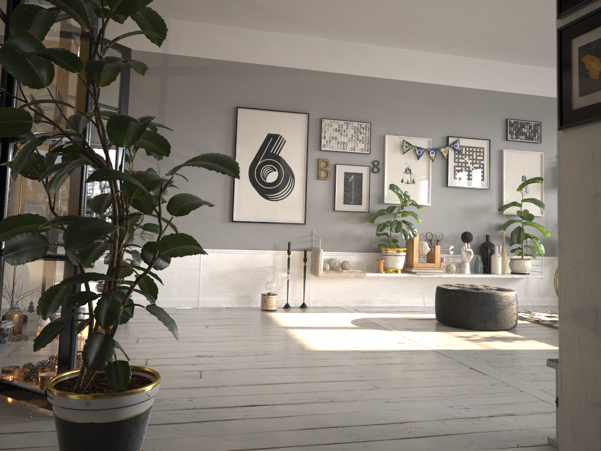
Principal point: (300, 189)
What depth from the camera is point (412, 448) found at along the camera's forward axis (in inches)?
77.6

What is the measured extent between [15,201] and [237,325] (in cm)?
237

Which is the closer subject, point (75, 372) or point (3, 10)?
point (75, 372)

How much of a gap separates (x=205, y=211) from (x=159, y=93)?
1.32 m

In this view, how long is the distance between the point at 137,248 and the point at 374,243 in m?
2.57

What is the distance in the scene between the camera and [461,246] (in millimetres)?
5973

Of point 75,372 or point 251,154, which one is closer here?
point 75,372

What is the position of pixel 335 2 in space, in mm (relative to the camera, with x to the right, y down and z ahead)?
(333, -1791, 4952)

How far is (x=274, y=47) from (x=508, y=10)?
7.92 ft

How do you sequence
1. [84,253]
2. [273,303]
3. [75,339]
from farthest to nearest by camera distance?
[273,303], [75,339], [84,253]

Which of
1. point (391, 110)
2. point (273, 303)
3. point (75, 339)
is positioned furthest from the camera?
point (391, 110)

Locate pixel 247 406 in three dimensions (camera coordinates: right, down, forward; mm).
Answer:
(-244, 996, 2389)

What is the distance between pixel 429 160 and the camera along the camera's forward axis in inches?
241

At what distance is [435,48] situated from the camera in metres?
6.09

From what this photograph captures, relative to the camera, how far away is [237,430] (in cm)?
211

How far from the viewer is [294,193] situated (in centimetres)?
567

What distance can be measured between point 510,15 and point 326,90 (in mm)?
2022

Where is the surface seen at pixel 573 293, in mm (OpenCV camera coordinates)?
(888, 336, 1692)

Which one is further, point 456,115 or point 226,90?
point 456,115

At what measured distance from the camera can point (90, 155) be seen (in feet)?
5.87

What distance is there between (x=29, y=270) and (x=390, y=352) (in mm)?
2330

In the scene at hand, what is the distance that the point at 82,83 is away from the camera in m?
2.29

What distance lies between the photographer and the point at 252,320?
466 cm
